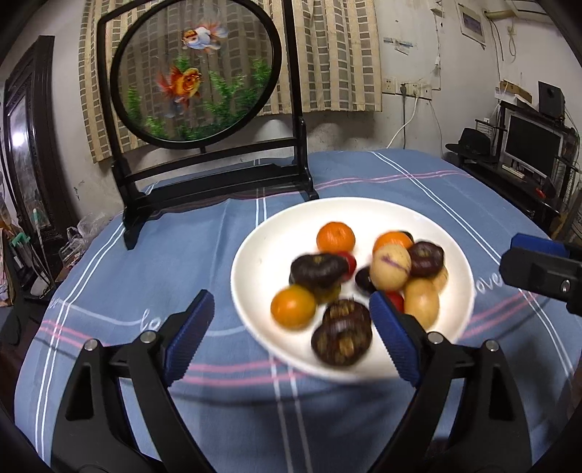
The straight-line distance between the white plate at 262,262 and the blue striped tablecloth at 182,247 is 134 millimetres.
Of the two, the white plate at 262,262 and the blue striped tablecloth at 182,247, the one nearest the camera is the white plate.
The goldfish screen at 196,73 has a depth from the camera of 271 millimetres.
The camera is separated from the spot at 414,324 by 78 millimetres.
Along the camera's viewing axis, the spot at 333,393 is 136 millimetres out.
